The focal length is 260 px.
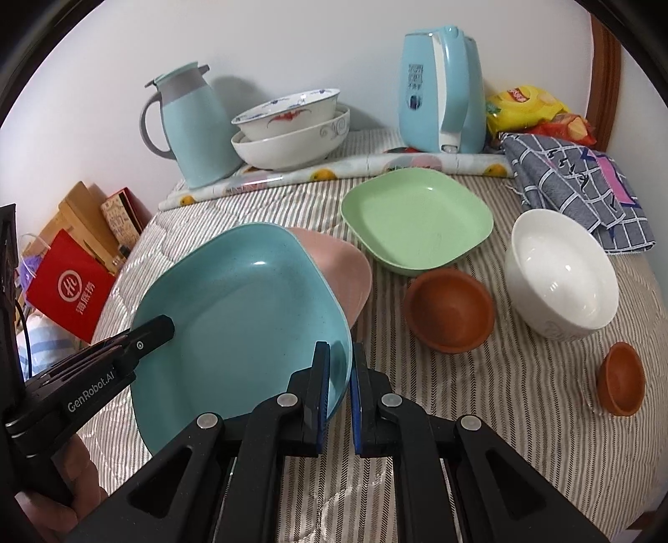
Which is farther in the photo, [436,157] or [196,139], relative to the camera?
[196,139]

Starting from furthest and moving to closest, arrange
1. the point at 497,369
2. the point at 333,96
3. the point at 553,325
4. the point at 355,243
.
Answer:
the point at 333,96 → the point at 355,243 → the point at 497,369 → the point at 553,325

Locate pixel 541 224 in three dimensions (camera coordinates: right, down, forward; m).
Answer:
(0.188, -0.057, 0.181)

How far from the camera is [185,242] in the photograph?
0.329m

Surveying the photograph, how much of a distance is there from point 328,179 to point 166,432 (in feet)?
1.113

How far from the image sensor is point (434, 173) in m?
0.274

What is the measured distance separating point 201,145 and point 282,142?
0.182 metres

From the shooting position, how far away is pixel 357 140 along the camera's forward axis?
0.409 metres

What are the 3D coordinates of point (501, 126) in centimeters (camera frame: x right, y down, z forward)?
(26.7, -26.2, 30.1)

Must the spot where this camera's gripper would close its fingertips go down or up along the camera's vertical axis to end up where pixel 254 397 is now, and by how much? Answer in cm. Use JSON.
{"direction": "down", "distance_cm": 2.6}

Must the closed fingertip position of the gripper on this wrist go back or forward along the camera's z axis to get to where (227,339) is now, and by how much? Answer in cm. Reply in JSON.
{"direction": "forward", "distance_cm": 2.4}

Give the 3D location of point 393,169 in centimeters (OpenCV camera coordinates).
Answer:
(7.1, -15.4, 31.3)

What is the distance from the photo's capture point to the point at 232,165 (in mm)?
412

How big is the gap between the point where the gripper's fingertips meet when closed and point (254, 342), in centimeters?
5.6

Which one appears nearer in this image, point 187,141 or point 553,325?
point 553,325

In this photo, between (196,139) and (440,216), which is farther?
(196,139)

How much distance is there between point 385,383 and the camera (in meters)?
0.087

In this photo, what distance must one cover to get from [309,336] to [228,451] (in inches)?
3.17

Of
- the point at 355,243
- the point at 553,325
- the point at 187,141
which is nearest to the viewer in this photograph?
the point at 553,325

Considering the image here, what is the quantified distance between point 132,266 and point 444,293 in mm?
461

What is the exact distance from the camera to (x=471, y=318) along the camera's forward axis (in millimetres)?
184

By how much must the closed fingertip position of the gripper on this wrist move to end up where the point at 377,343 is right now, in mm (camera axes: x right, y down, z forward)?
(29, 11, 74)

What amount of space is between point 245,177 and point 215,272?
25.7 cm

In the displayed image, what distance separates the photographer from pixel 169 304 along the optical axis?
0.533ft

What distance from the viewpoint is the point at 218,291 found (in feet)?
0.557

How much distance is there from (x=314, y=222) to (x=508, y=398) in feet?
0.886

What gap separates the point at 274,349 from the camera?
0.468ft
